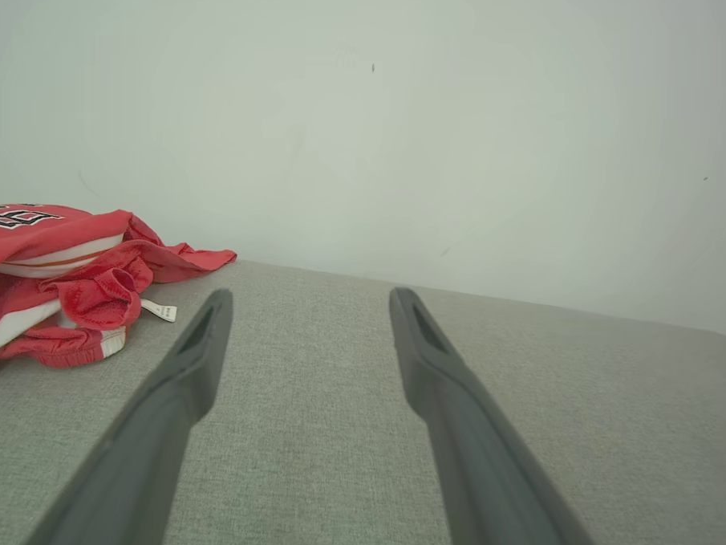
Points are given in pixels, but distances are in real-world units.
Q1. Checking: how far is the spot at (x=430, y=351) from the spot at (x=257, y=324)? Tell me briefly.
A1. About 10.8 inches, straight-line.

Q2. Can you tell how far the spot at (x=430, y=351) is from the camera? Tell me briefly.
A2. 3.5 inches.

Q3. The spot at (x=169, y=271) farther than the spot at (x=244, y=437) by? Answer in a sentence.
A3. Depth difference is 5.2 inches.

